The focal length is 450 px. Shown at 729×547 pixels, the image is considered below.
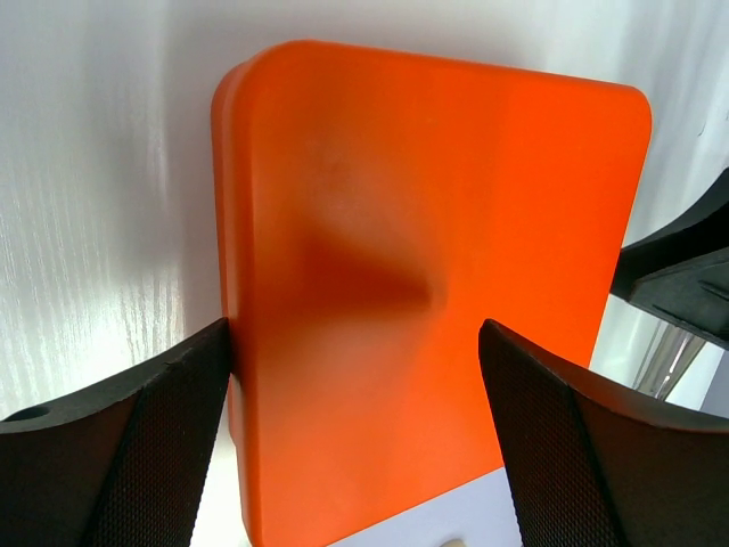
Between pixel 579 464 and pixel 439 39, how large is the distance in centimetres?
19.0

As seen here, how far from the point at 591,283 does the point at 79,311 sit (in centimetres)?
21.7

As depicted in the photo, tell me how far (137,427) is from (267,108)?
0.252ft

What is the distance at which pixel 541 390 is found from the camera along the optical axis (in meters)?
0.10

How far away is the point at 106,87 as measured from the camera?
14.4cm

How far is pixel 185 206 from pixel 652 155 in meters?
0.34

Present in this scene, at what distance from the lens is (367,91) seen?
12.1 centimetres

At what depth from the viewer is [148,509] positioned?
0.292ft

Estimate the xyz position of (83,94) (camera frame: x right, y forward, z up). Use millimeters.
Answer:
(-90, 141, 58)

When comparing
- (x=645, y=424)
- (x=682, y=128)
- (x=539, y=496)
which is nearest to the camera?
(x=645, y=424)

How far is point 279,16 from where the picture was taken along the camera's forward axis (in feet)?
0.54

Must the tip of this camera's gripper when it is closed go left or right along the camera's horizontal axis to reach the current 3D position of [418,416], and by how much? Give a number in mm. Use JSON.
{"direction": "right", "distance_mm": 24}

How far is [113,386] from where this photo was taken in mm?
90

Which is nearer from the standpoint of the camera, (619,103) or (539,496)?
(539,496)

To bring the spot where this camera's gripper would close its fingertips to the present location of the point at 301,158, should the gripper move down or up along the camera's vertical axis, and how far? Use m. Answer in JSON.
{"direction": "up", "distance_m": 0.049}

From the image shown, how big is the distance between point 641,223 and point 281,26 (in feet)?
1.08

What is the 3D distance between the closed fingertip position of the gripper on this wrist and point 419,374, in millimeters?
34

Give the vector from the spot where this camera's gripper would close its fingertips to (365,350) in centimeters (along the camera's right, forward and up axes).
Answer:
(0.3, 0.1, -0.7)

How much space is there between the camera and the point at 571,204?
18.3 centimetres

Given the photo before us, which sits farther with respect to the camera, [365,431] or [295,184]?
[365,431]

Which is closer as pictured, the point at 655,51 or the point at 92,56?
the point at 92,56

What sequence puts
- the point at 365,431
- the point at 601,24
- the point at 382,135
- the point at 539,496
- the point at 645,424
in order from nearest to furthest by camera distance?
the point at 645,424, the point at 539,496, the point at 382,135, the point at 365,431, the point at 601,24

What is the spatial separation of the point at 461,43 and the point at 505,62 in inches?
1.26

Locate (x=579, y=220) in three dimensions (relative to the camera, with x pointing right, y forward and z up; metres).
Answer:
(0.091, 0.189, 0.024)

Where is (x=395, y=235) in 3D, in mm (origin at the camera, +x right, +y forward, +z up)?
(9, 140, 13)

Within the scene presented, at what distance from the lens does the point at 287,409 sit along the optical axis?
14.3cm

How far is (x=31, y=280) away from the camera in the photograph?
150 mm
